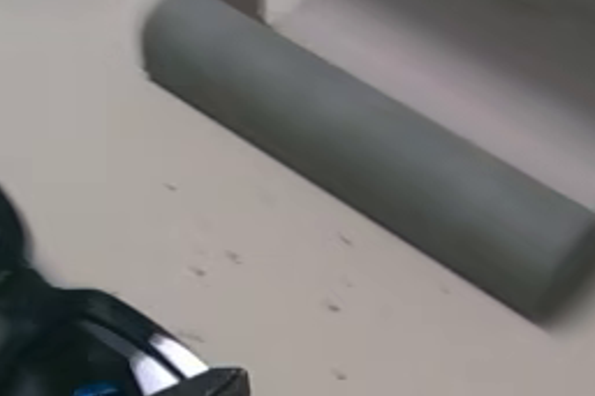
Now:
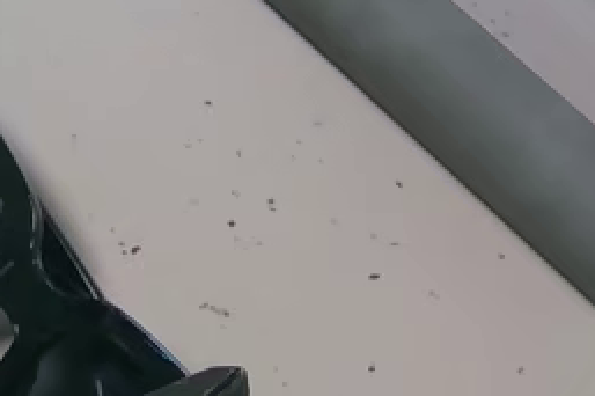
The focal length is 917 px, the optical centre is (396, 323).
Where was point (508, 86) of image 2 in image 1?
[429, 142]
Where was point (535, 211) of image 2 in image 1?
[467, 246]
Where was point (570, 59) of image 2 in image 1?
[478, 148]
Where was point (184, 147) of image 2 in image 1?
[148, 216]
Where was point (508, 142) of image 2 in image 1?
[435, 189]
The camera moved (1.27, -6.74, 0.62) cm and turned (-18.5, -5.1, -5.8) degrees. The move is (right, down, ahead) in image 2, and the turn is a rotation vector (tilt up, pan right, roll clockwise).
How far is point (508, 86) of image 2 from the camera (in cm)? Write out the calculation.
Same point in image 1: (429, 142)
Lens distortion: small
With the camera's turn undone = (429, 142) rotated by (18.5, 5.1, 5.8) degrees = (559, -193)
Shift in y = -193 − 86 = -279 px
Pixels from centre = -193 − 323 = -516 px
Depth = (focal length × move down − pixels from centre × move ahead) ÷ shift = (917 × (-6.74) − (-516) × 0.62) ÷ (-279) = (-6180.58 − (-319.92)) ÷ (-279) = -5860.66 ÷ (-279) = 21.0 cm
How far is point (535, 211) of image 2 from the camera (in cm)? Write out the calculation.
Same point in image 1: (467, 246)
Lens distortion: small
With the camera's turn undone = (467, 246) rotated by (18.5, 5.1, 5.8) degrees = (584, -61)
Shift in y = -61 − 211 = -272 px
Pixels from centre = -61 − 323 = -384 px
Depth = (focal length × move down − pixels from centre × move ahead) ÷ shift = (917 × (-6.74) − (-384) × 0.62) ÷ (-272) = (-6180.58 − (-238.08)) ÷ (-272) = -5942.5 ÷ (-272) = 21.8 cm
